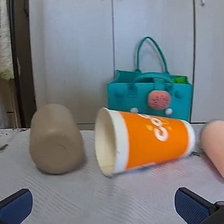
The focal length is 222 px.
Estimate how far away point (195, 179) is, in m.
0.288
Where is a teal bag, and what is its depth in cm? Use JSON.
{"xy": [148, 99], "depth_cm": 71.9}
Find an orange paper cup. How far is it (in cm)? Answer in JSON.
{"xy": [144, 140], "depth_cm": 27.9}
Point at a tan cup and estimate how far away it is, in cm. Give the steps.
Location: (55, 139)
Edges: (29, 142), (81, 135)
Apparent size = sqrt((81 - 29)**2 + (142 - 135)**2) = 52 px
Physical size ~ 7.1 cm
Distance = focal length * physical size / apparent size = 222 * 7.1 / 52 = 30.3 cm
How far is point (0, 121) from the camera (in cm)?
100.5
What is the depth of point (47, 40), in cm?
85.2
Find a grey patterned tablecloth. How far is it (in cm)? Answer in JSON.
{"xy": [100, 188], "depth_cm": 27.6}
